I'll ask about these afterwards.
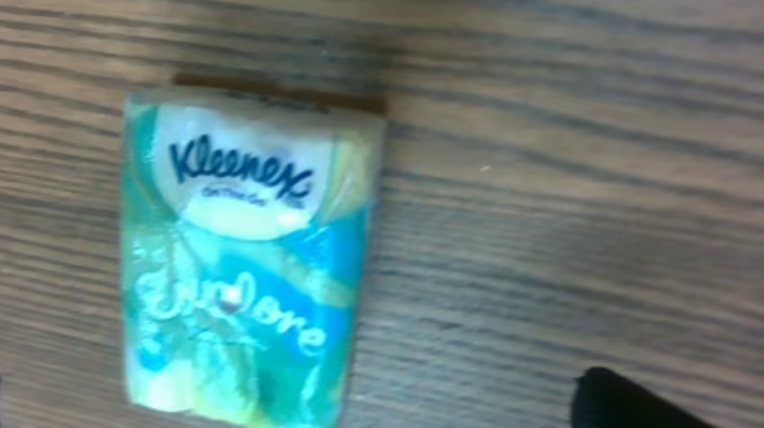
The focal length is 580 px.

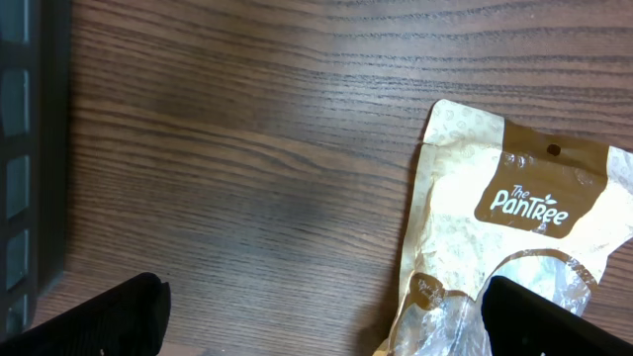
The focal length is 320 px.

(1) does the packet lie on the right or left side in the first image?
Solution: left
